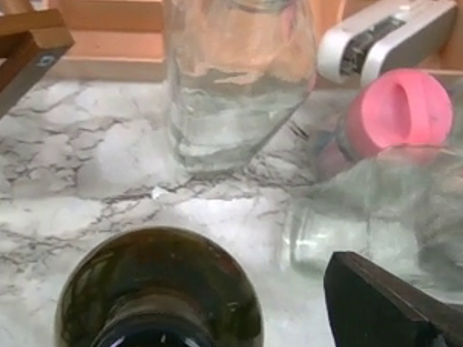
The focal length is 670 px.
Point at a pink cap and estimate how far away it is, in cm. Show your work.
Pixel: (402, 111)
Edge pixels: (347, 119), (450, 101)
Size in pixels = √((450 − 347)² + (119 − 101)²) = 105 px
Physical size ≈ 4.5 cm
Distance = focal length × physical size ÷ size in pixels = 670 × 4.5 ÷ 105 = 28.7 cm
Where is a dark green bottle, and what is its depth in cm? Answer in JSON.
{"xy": [158, 333], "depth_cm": 12.7}
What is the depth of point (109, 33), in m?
0.419
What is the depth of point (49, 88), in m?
0.430
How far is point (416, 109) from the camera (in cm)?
29.0
